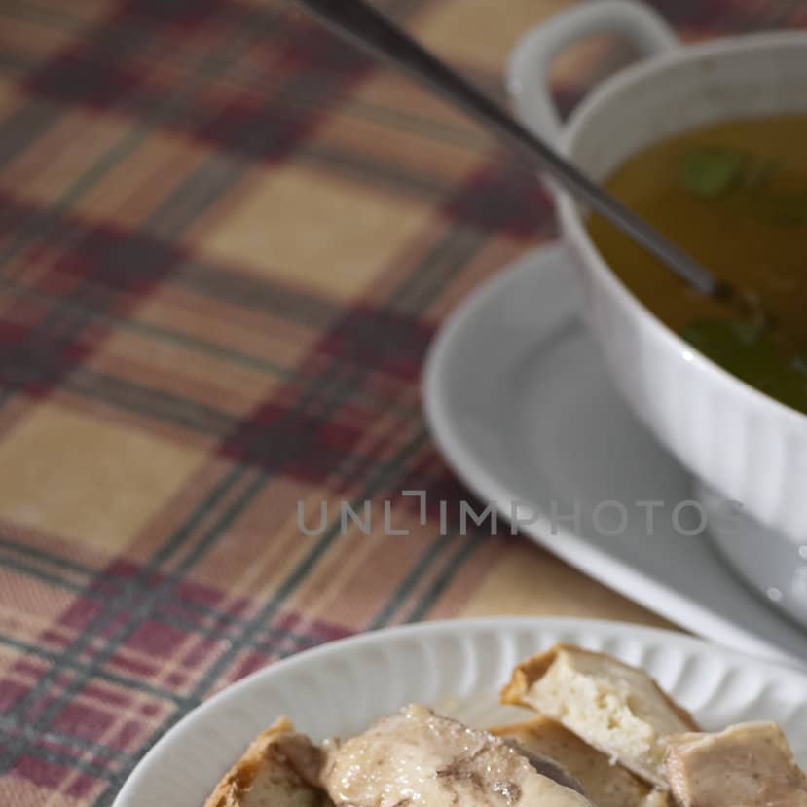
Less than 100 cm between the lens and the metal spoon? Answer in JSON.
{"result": true}
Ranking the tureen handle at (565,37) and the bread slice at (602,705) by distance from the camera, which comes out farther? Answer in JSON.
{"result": "tureen handle"}
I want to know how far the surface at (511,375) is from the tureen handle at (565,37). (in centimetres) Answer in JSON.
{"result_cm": 11.1}
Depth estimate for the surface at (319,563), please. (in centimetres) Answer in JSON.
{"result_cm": 80.2}
